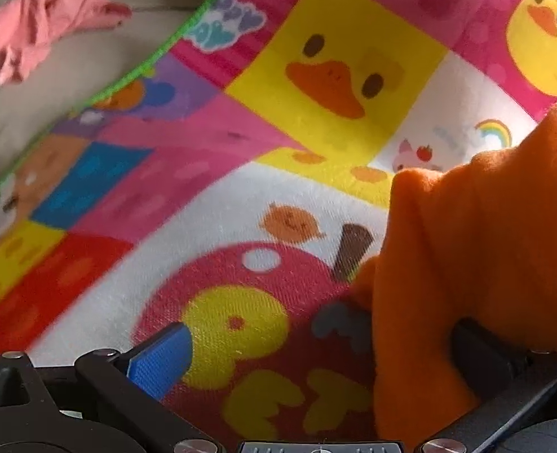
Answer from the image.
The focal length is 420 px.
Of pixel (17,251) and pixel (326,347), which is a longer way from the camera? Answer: Pixel (17,251).
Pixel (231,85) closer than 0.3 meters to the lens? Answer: No.
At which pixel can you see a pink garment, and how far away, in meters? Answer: (36,28), 0.693 meters
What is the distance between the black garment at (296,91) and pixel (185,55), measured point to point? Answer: No black garment in this image.
